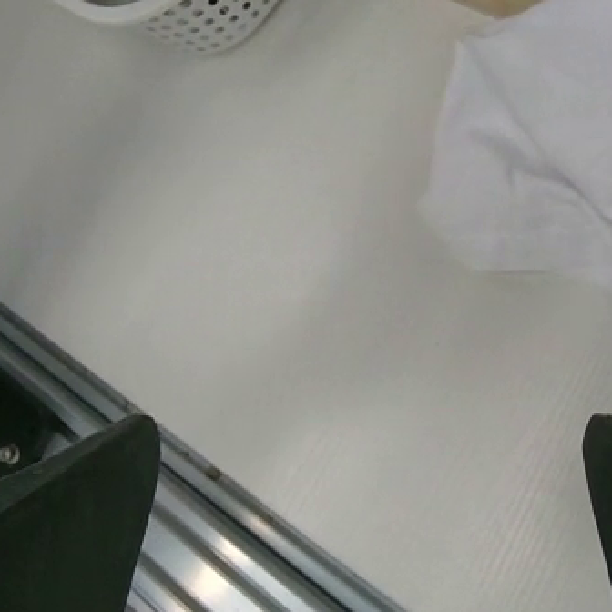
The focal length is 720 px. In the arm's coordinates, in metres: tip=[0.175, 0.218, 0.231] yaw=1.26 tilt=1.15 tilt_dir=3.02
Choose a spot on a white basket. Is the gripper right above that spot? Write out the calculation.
White basket: pixel (219, 0)
Going straight down, the gripper lands at: (551, 467)
Error right in the image: about -0.170 m
Error up in the image: about 0.270 m
Image right, in the arm's axes = (cos(yaw), sin(yaw)) = (cos(1.26), sin(1.26)) = (0.306, 0.952)
Image up, in the arm's axes = (-sin(yaw), cos(yaw)) = (-0.952, 0.306)
Move = error right * image right + error up * image up = -0.170 * (0.306, 0.952) + 0.270 * (-0.952, 0.306) = (-0.309, -0.079) m
Goal = tip + move = (0.175, 0.218) + (-0.309, -0.079) = (-0.134, 0.139) m
Length of the move = sqrt((-0.309)^2 + (-0.079)^2) = 0.319 m
Lined up (within 0.02 m)? 0.319 >= 0.02, so no
